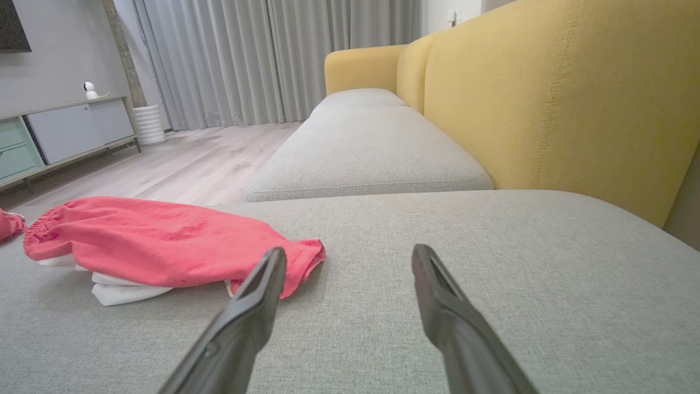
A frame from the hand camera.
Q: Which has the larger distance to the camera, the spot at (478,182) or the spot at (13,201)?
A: The spot at (13,201) is more distant.
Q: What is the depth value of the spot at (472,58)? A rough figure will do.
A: Depth: 35 inches.
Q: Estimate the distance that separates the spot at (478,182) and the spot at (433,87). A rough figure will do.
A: I get 33 inches.
